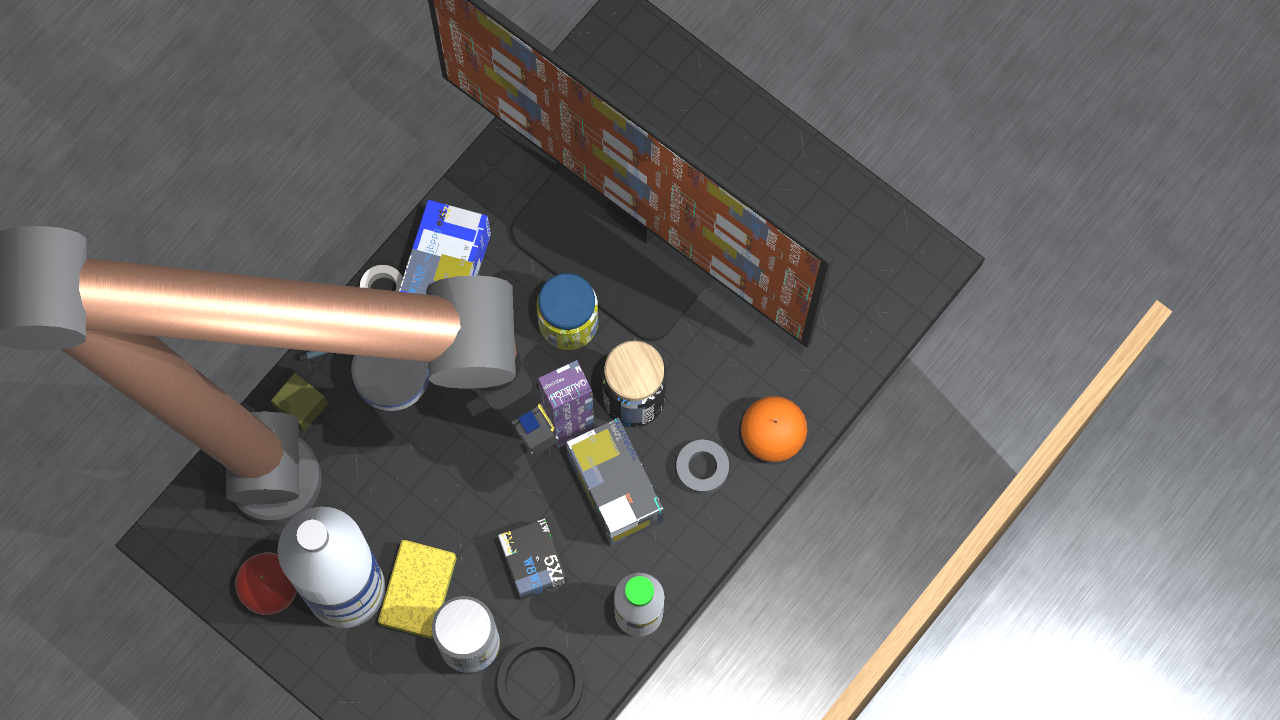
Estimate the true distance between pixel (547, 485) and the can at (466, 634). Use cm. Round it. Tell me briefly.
About 24 cm, straight-line.
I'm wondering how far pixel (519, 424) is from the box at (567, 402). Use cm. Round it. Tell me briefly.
23 cm
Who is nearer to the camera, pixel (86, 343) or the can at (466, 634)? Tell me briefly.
Pixel (86, 343), I think.
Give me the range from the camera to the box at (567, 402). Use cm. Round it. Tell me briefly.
Somewhere near 270 cm.
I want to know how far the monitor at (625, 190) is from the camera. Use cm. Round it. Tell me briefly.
Roughly 276 cm from the viewpoint.
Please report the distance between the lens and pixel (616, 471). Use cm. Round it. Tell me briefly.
Looks like 280 cm.
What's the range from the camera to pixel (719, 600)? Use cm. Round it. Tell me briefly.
About 357 cm from the camera.
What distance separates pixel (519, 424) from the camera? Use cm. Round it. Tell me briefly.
Somewhere near 247 cm.
